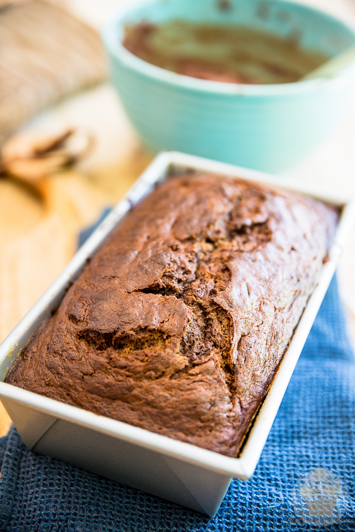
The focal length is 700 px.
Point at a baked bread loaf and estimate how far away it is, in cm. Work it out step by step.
Location: (184, 310)
Edge pixels: (71, 403), (319, 201)
Span in the image = sqrt((319 - 71)^2 + (403 - 201)^2) = 320 px
Physical span ≈ 16.5 cm
Distance = focal length * physical span / span in the image = 700 * 16.5 / 320 = 36.1 cm
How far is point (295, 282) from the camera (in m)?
0.389
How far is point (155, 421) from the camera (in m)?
0.326
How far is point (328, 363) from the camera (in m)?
0.424
